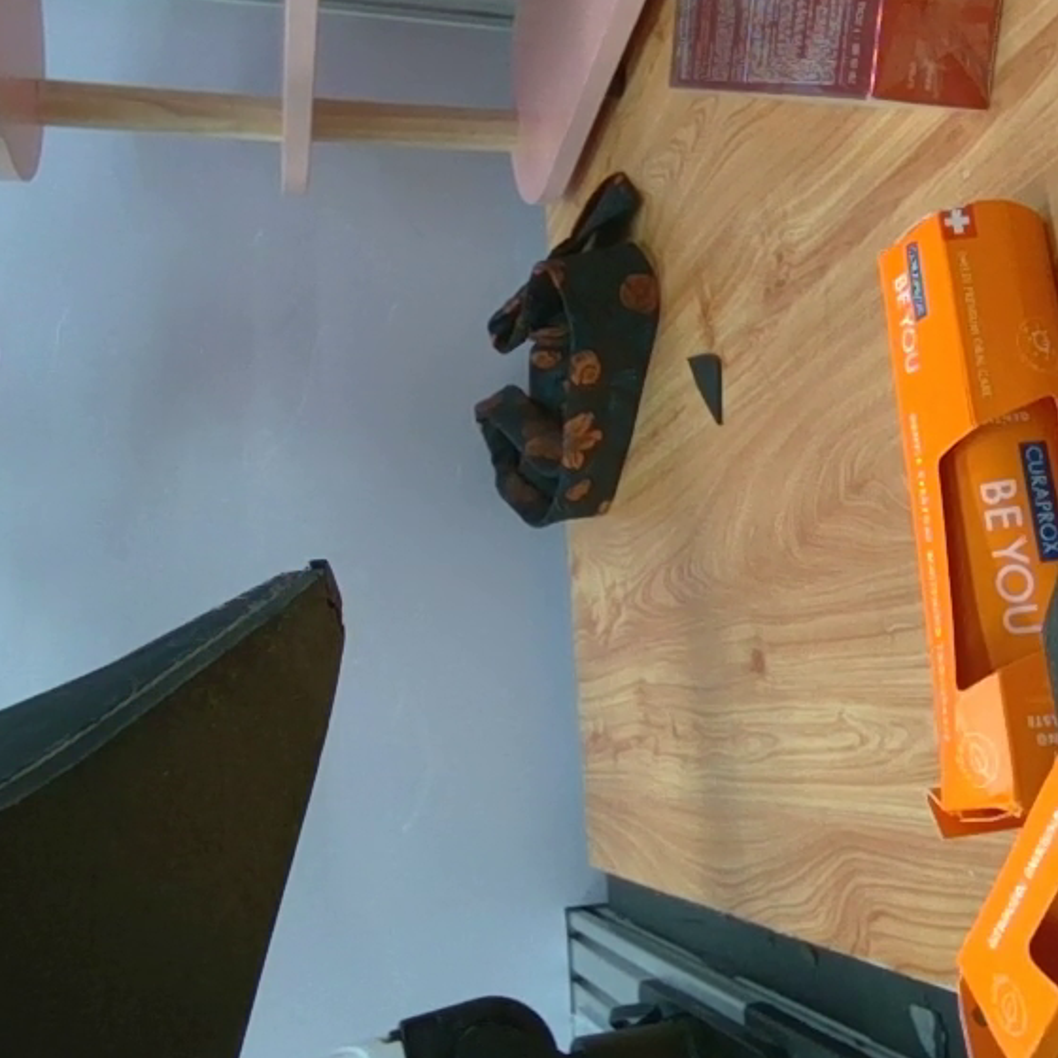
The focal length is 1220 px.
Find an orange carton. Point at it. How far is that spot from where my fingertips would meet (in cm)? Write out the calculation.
Where the fingertips would meet: at (686, 595), depth ≈ 14.9 cm
Orange carton: at (1004, 503), depth ≈ 31.9 cm
Forward = object depth − fingertip depth = 31.9 − 14.9 = 17.0 cm
Right of the fingertips ≈ 8.3 cm
Down from the fingertips ≈ -0.4 cm
Distance = √(forward² + right² + down²) = √(17.0² + 8.3² + (-0.4)²) = 18.9 cm
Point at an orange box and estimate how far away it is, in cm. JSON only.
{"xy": [1047, 1019], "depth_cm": 28.0}
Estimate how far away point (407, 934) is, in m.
0.855
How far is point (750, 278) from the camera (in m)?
0.548
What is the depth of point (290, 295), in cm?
92.2
